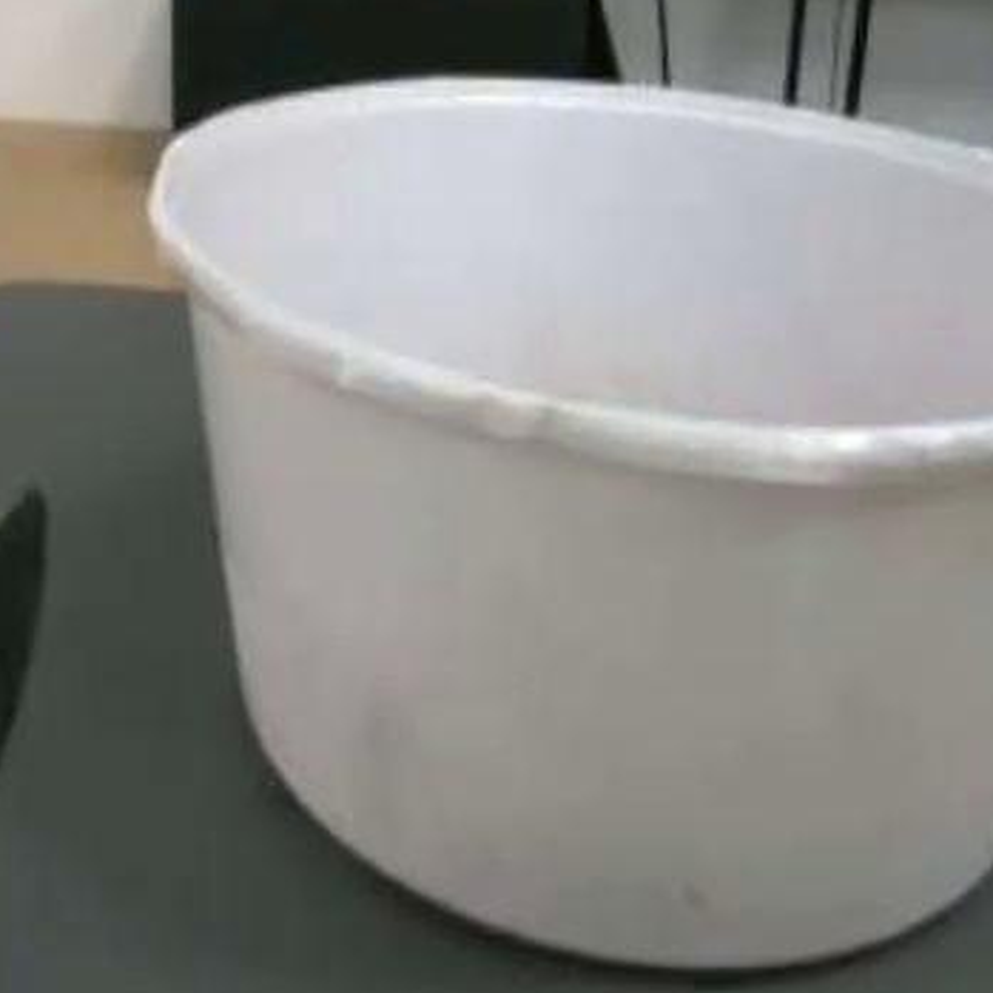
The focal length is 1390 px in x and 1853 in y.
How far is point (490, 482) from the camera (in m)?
0.23
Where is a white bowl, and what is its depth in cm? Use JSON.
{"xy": [726, 470], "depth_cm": 21.8}
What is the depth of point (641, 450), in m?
0.22
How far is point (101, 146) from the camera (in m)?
0.77
